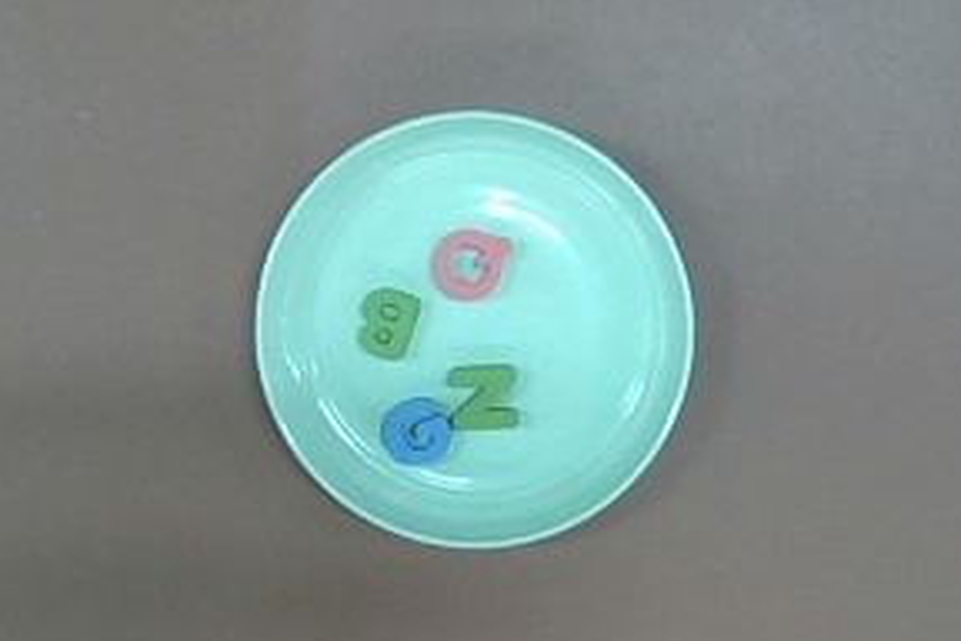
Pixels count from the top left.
From where this photo was taken, how far away is the green plate located at (x=472, y=325)?
A: 60cm B: 111cm
A
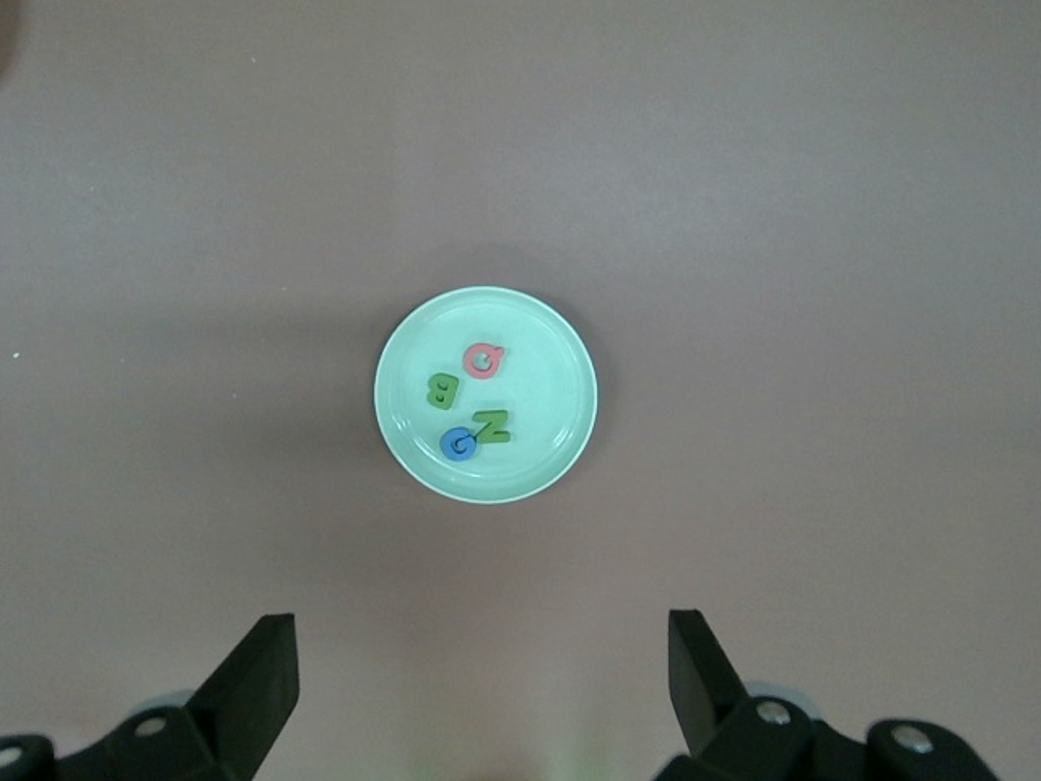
From where this photo was taken, how far away is the green plate?
A: 59cm B: 29cm
A
